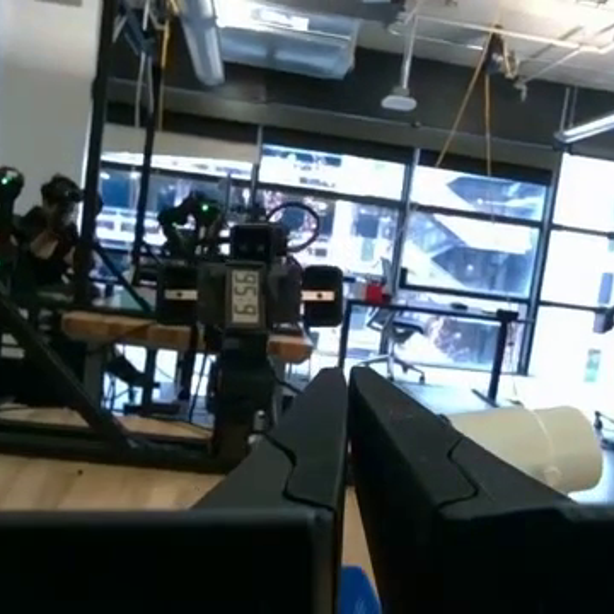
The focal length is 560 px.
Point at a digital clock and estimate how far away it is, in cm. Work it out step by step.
Pixel: (244, 280)
Edges: (245, 270), (245, 328)
Size in the image = 328 − 270 = 58 px
Actual size ≈ 5.7 cm
Depth = focal length × actual size / size in the image = 560 × 5.7 / 58 = 55.0 cm
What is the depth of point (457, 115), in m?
4.352
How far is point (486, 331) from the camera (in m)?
4.518
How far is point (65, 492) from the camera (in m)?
0.610
